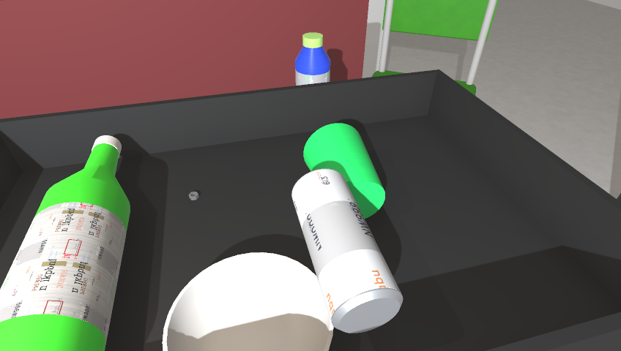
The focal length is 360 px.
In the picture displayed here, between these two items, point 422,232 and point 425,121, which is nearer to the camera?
point 422,232

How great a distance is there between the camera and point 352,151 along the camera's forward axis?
0.390 metres

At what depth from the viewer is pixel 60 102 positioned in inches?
30.30

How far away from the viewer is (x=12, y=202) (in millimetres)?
428

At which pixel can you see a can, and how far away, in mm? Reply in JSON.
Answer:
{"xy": [344, 254], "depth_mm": 261}

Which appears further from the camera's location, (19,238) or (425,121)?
(425,121)

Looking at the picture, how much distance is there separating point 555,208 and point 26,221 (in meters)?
0.567

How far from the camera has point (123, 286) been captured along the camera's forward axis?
33.8 cm

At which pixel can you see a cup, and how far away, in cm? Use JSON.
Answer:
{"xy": [348, 161], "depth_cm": 37.8}

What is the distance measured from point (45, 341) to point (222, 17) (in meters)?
0.681

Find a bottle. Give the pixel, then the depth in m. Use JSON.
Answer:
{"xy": [69, 262], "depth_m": 0.271}

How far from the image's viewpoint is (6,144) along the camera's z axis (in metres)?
0.449

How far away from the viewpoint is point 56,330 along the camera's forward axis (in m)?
0.233

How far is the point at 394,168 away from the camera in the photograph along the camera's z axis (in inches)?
18.79

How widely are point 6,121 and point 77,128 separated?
0.243 feet

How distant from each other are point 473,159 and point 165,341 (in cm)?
42.1

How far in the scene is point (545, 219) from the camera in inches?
15.36

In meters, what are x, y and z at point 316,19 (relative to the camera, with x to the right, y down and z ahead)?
(0.014, -0.345, 0.806)

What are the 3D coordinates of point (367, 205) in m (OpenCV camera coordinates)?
(0.059, 0.031, 0.377)
